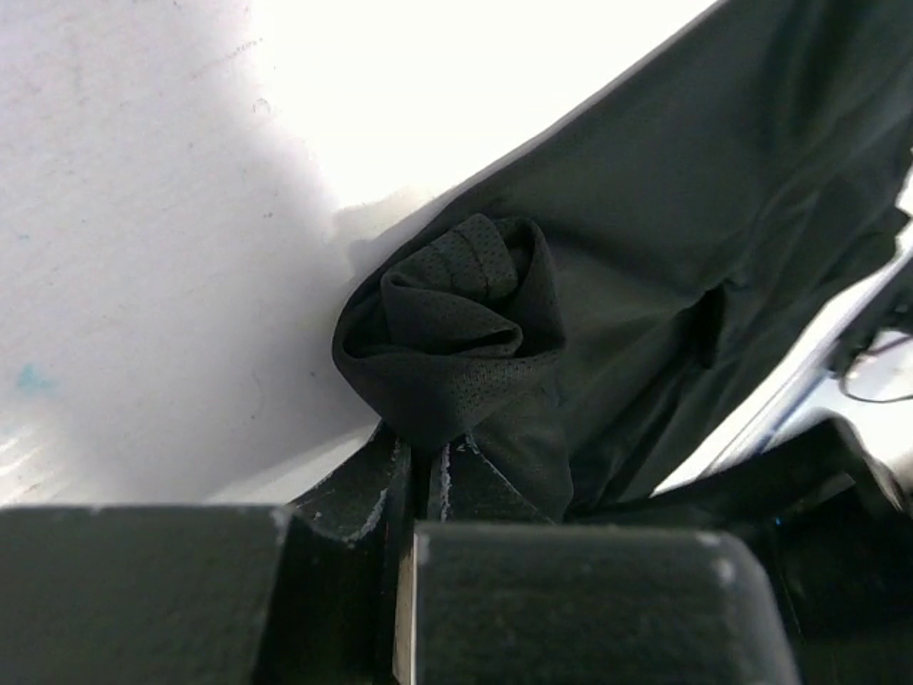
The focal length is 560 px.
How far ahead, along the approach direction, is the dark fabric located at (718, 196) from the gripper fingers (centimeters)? 8.4 centimeters
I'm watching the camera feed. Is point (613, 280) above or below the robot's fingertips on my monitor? above
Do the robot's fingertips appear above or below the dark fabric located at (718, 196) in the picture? below
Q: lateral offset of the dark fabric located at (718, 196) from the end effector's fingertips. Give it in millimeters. 97 millimeters to the right
